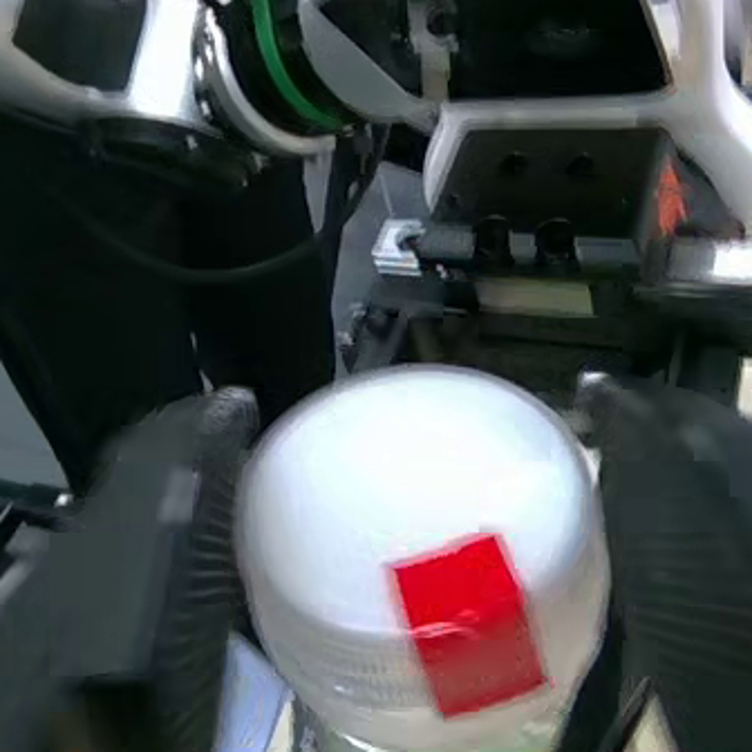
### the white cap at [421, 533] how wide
4 cm.

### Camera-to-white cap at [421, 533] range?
9 cm.

